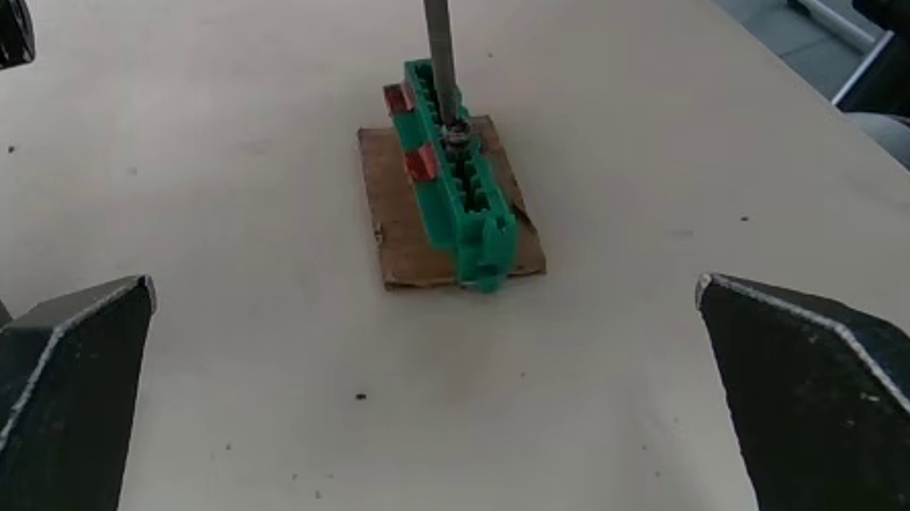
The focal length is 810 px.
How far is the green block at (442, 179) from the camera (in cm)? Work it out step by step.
Physical size ≈ 1.3 cm
Opposite edges: (416, 192), (487, 160)
Apparent size = √((487 - 416)² + (192 - 160)²) = 78 px
Distance = focal length · physical size / apparent size = 810 · 1.3 / 78 = 13.5 cm
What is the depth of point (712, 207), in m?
0.15
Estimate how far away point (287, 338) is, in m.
0.13
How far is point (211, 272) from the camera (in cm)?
14.0
